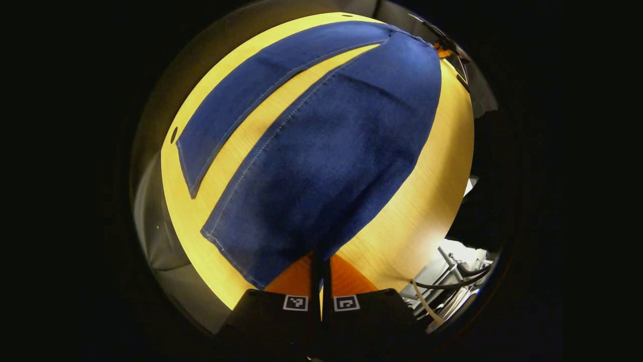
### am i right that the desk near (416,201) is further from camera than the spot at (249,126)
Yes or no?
No

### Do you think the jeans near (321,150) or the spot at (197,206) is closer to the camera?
jeans near (321,150)

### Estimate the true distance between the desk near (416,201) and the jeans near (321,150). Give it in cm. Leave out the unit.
11.6

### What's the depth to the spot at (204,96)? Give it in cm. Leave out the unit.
23.5

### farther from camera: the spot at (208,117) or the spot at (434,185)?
spot at (208,117)

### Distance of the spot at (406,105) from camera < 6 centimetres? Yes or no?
No

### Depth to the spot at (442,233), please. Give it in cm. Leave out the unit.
13.4

